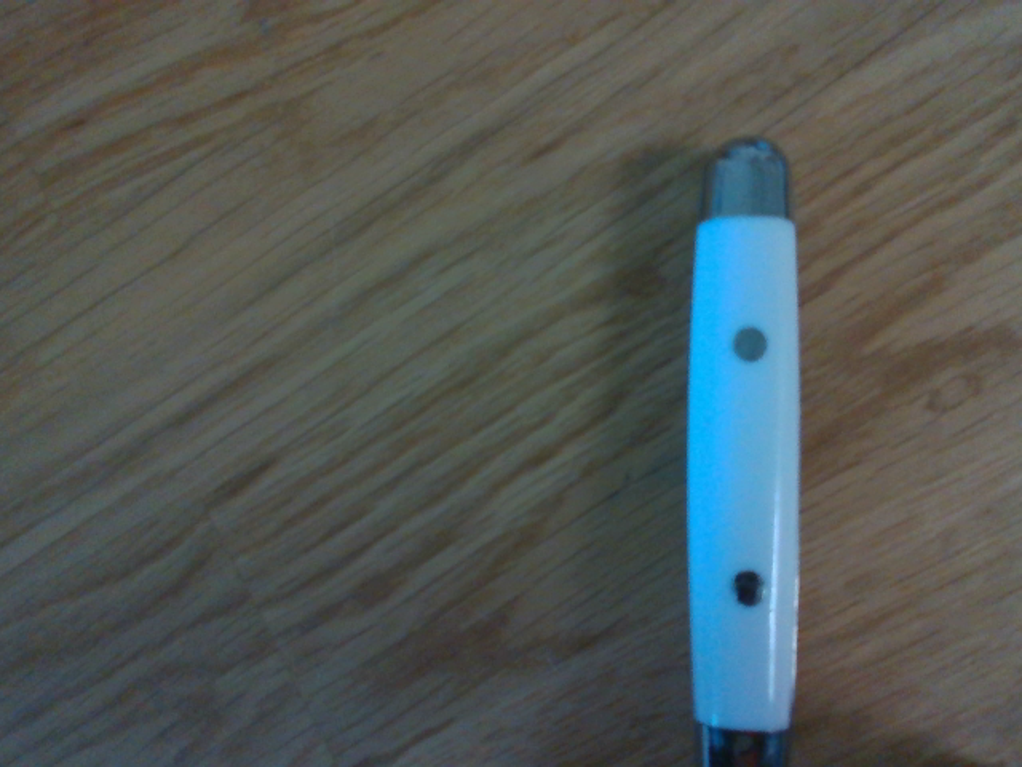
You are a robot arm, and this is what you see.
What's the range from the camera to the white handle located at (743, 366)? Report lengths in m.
0.137 m from the camera.
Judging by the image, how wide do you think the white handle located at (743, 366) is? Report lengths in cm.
I'd put it at 1.5 cm.
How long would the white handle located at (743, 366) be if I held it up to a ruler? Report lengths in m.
Around 0.072 m, longest side.
